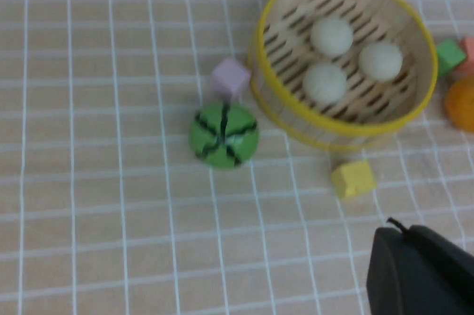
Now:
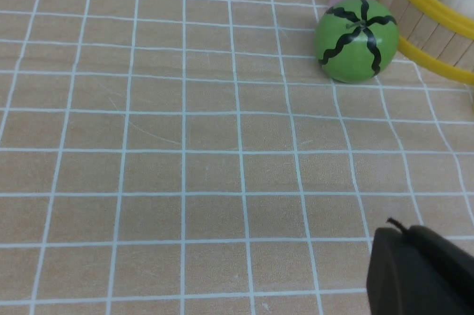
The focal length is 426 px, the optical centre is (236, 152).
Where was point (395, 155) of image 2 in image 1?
[256, 232]
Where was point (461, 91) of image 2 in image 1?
[321, 159]
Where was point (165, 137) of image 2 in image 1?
[58, 239]
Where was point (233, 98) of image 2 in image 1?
[118, 191]
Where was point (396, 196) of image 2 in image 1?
[253, 270]
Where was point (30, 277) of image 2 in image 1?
out of view
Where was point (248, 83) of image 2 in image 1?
[132, 175]
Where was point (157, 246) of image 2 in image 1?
out of view
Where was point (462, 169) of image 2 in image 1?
[310, 237]
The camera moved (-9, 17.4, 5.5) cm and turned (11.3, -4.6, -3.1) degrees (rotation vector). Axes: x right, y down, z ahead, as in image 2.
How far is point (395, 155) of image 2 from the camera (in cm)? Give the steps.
Match in image 1: (256, 232)
Lens distortion: small
Corrected for the turn = (256, 232) rotated by (-11.3, 4.6, 3.1) degrees = (286, 326)
Shift in y = 326 - 155 = 171 px
Pixels from centre = 326 - 152 = 174 px
Depth = (focal length * move down - pixels from centre * move ahead) / shift = (426 * 17.4 - 174 * 5.5) / 171 = (7412.4 - 957) / 171 = 6455.4 / 171 = 37.8 cm
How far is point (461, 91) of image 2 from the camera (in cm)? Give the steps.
Match in image 1: (321, 159)
Lens distortion: small
Corrected for the turn = (321, 159) rotated by (-11.3, 4.6, 3.1) degrees = (357, 251)
Shift in y = 251 - 91 = 160 px
Pixels from centre = 251 - 152 = 99 px
Depth = (focal length * move down - pixels from centre * move ahead) / shift = (426 * 17.4 - 99 * 5.5) / 160 = (7412.4 - 544.5) / 160 = 6867.9 / 160 = 42.9 cm
